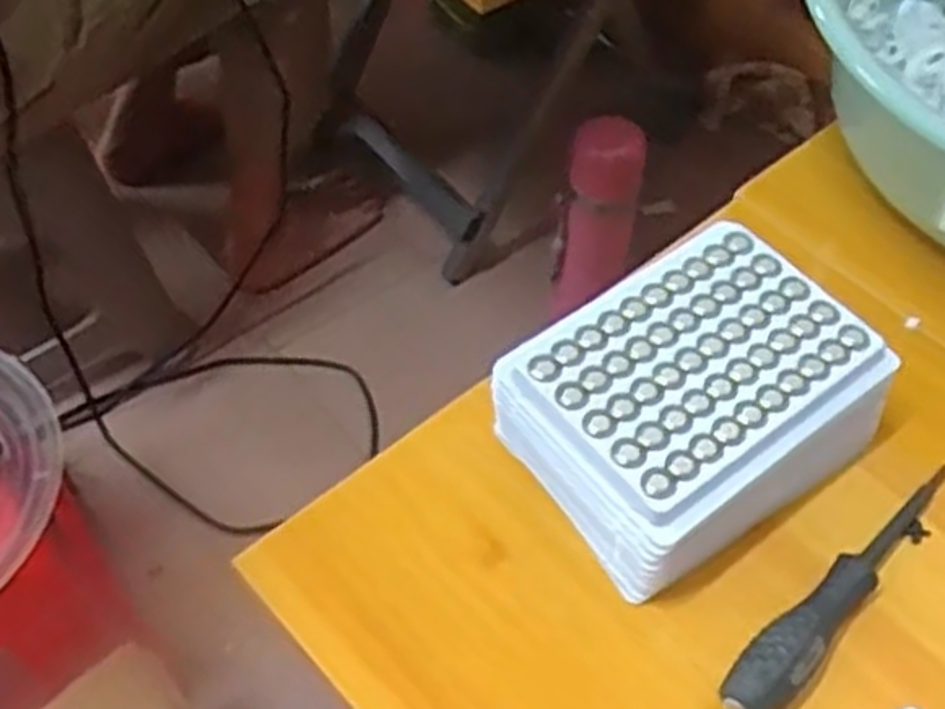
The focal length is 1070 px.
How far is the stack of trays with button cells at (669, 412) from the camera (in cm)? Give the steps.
Edge pixels: (555, 502), (846, 305)
True size ≈ 13.8 cm
Apparent size = sqrt((846 - 555)^2 + (502 - 305)^2) = 351 px
Depth = focal length * true size / apparent size = 1070 * 13.8 / 351 = 42.1 cm
